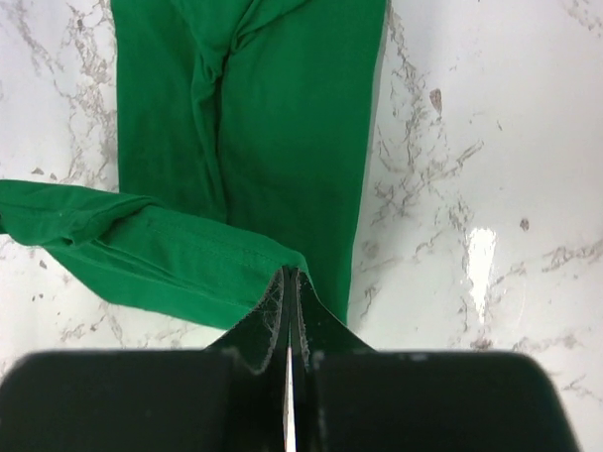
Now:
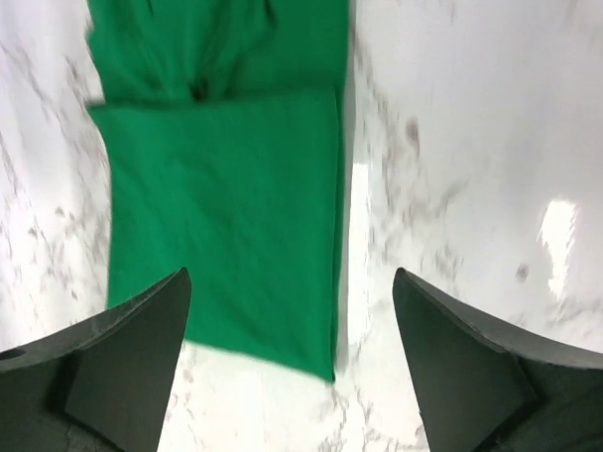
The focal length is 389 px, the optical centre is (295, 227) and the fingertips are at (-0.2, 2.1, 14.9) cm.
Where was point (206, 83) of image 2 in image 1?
[242, 38]
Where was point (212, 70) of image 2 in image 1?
[250, 28]
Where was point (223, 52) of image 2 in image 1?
[264, 10]
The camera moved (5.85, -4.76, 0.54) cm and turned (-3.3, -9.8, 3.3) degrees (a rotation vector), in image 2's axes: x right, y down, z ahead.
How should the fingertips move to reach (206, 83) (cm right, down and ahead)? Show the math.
Same point in image 1: (242, 38)
Lens distortion: small
Corrected for the turn = (242, 38) rotated by (3.3, 9.8, -3.3) degrees = (297, 13)
Parallax in x = 297 − 206 = 91 px
Pixels from centre = 297 − 295 = 2 px
Depth = (focal length × move right − pixels from centre × move ahead) ÷ parallax = (389 × 5.85 − 2 × 0.54) ÷ 91 = (2275.65 − 1.08) ÷ 91 = 2274.57 ÷ 91 = 25.0 cm
Right of the camera = (x − centre x) × depth ÷ focal length = (206 − 295) × 25.0 ÷ 389 = -5.7 cm
Down from the camera = (y − centre y) × depth ÷ focal length = (83 − 227) × 25.0 ÷ 389 = -9.3 cm
Offset = (right, down, depth) − fingertips = (-5.7, -9.3, 25.0) − (-0.2, 2.1, 14.9) = (-5.5, -11.4, 10.1) cm
Between the fingers? no
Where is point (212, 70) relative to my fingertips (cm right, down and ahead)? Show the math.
Same point in image 1: (250, 28)
Lens distortion: small
Corrected for the turn = (250, 28) rotated by (3.3, 9.8, -3.3) degrees = (304, 2)
Parallax in x = 304 − 212 = 92 px
Pixels from centre = 304 − 295 = 9 px
Depth = (focal length × move right − pixels from centre × move ahead) ÷ parallax = (389 × 5.85 − 9 × 0.54) ÷ 92 = (2275.65 − 4.86) ÷ 92 = 2270.79 ÷ 92 = 24.7 cm
Right of the camera = (x − centre x) × depth ÷ focal length = (212 − 295) × 24.7 ÷ 389 = -5.3 cm
Down from the camera = (y − centre y) × depth ÷ focal length = (70 − 227) × 24.7 ÷ 389 = -10.0 cm
Offset = (right, down, depth) − fingertips = (-5.3, -10.0, 24.7) − (-0.2, 2.1, 14.9) = (-5.1, -12.1, 9.8) cm
Between the fingers? no
